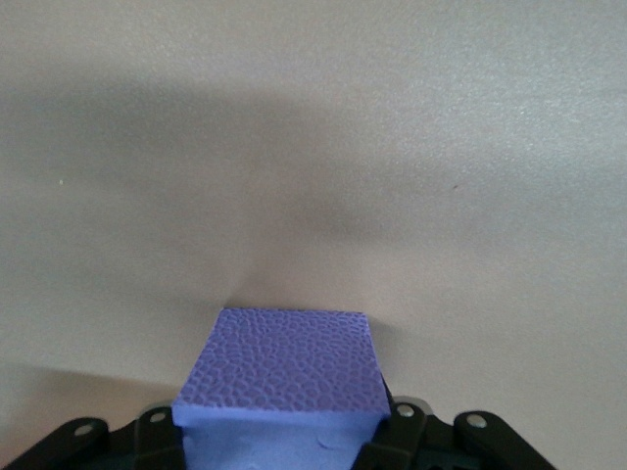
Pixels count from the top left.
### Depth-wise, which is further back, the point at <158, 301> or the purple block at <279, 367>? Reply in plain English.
Of the point at <158, 301> and the purple block at <279, 367>, the more remote from the camera is the point at <158, 301>.

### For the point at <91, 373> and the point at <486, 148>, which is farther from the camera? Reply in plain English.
Of the point at <91, 373> and the point at <486, 148>, the more remote from the camera is the point at <91, 373>.

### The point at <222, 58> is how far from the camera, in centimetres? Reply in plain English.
The depth of the point at <222, 58> is 13.0 centimeters.

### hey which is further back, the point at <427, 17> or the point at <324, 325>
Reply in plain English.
Seen from the camera, of the point at <427, 17> and the point at <324, 325> the further one is the point at <324, 325>.

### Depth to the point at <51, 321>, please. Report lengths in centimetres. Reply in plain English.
The depth of the point at <51, 321> is 16.2 centimeters.

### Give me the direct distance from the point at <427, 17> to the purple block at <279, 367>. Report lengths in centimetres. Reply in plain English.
The vector from the point at <427, 17> to the purple block at <279, 367> has a length of 12.2 centimeters.

